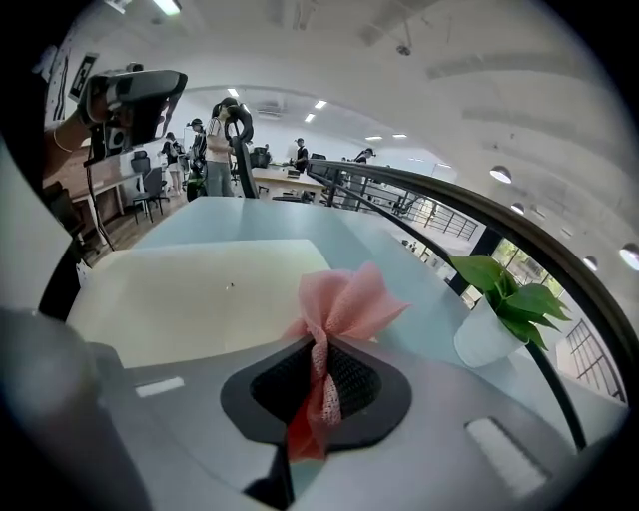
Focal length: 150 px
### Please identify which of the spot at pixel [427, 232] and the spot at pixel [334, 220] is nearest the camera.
the spot at pixel [334, 220]

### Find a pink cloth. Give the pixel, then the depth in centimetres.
[344, 300], 11.8 cm

